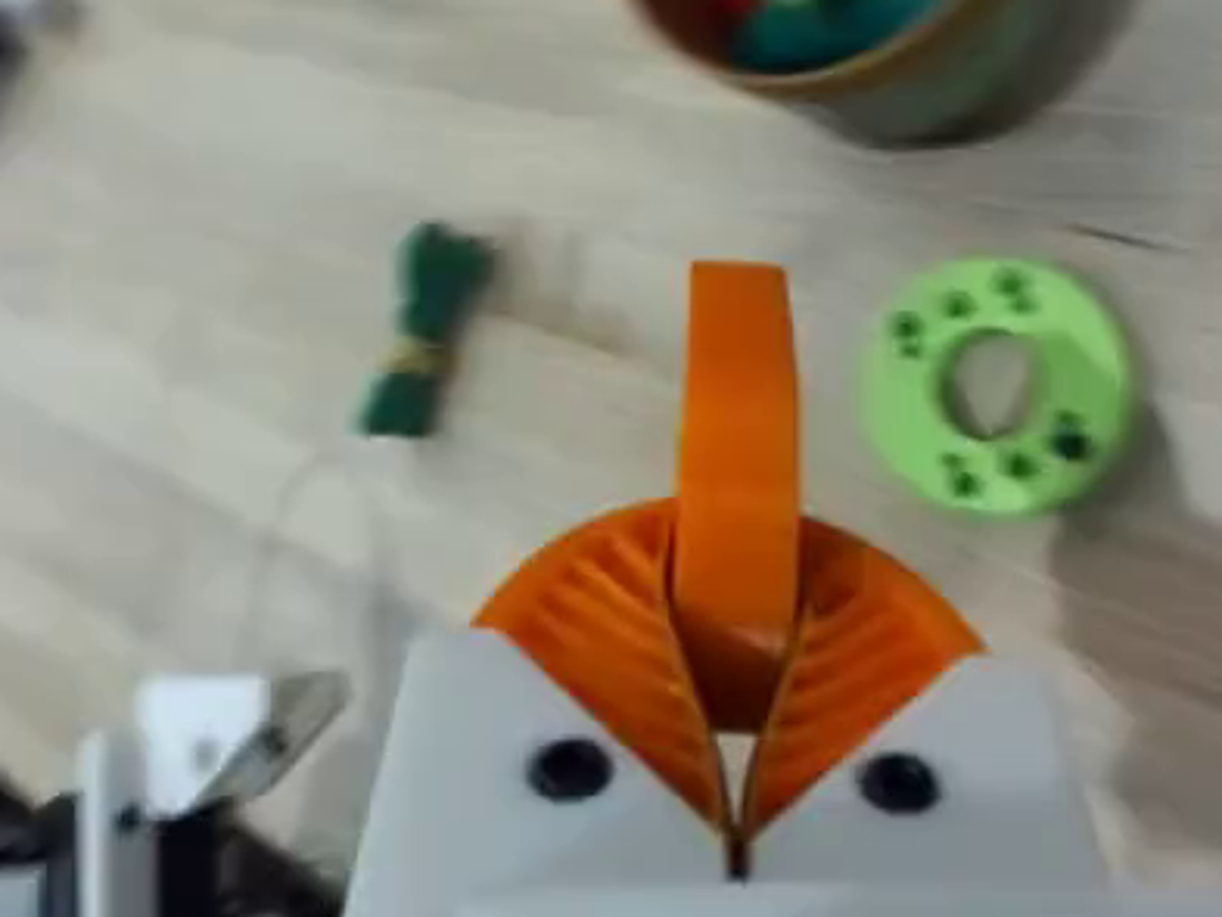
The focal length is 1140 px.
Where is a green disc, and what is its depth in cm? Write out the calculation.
Location: (1021, 470)
Edge pixels: (865, 387), (1133, 387)
Size in pixels = 1133 - 865 = 268 px
Physical size ≈ 8.7 cm
Distance from the camera = focal length × physical size / size in pixels = 1140 × 8.7 / 268 = 37.0 cm
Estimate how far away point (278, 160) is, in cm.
57.3
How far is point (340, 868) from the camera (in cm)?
53.8
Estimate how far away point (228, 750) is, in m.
0.319
